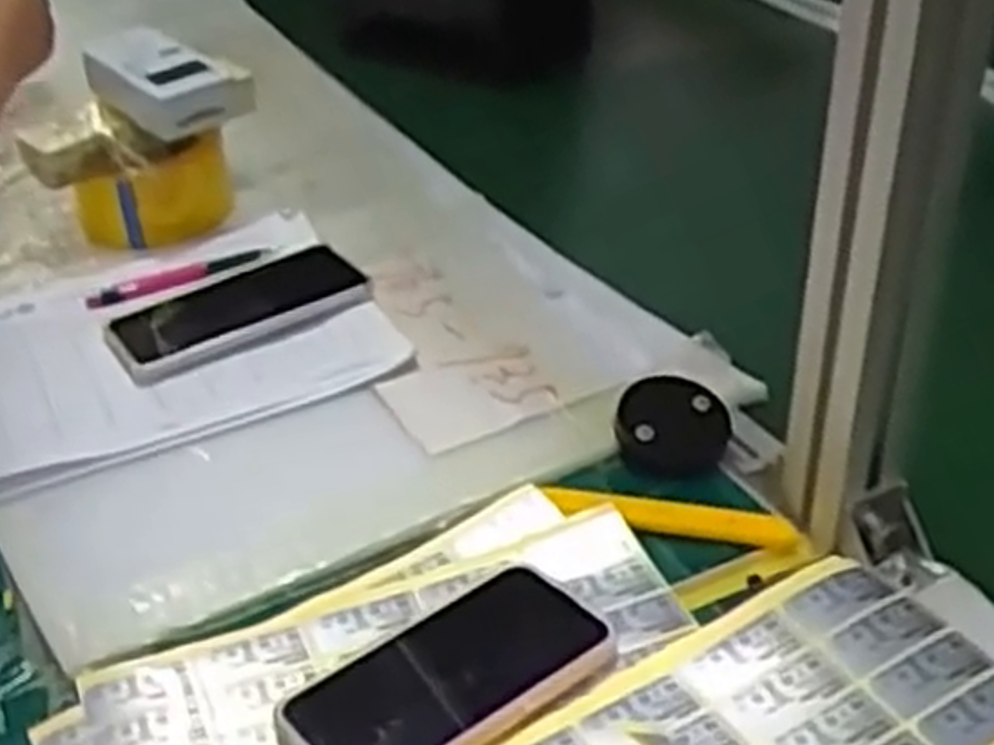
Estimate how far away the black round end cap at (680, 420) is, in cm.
72.1
